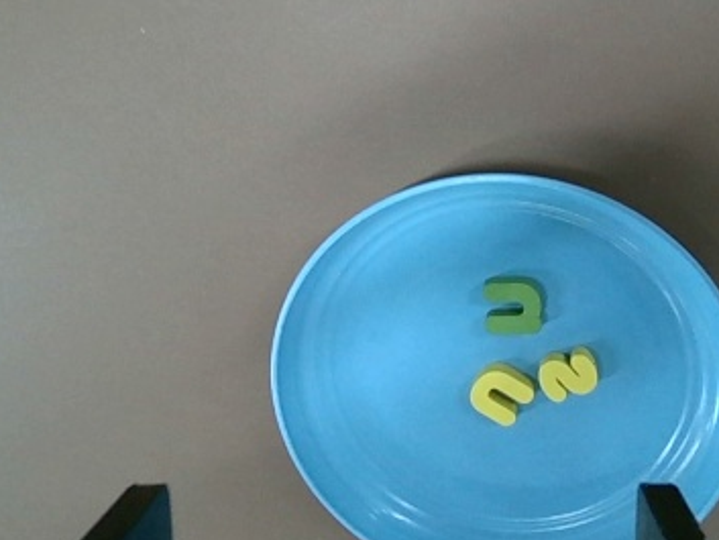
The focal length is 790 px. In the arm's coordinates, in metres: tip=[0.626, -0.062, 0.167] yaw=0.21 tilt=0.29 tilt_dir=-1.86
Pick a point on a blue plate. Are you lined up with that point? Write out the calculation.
Blue plate: pixel (520, 508)
Going straight down, the gripper lands at: (487, 218)
Offset right in the picture: about 0.014 m
Offset up in the picture: about -0.139 m
Picture right, in the arm's axes = (cos(yaw), sin(yaw)) = (cos(0.21), sin(0.21)) = (0.978, 0.208)
Picture up, in the arm's axes = (-sin(yaw), cos(yaw)) = (-0.208, 0.978)
Move = offset right * picture right + offset up * picture up = 0.014 * (0.978, 0.208) + (-0.139) * (-0.208, 0.978) = (0.043, -0.133) m
Goal = tip + move = (0.626, -0.062) + (0.043, -0.133) = (0.669, -0.195) m
Length of the move = sqrt(0.043^2 + (-0.133)^2) = 0.140 m
Lined up (within 0.02 m)? 0.140 >= 0.02, so no
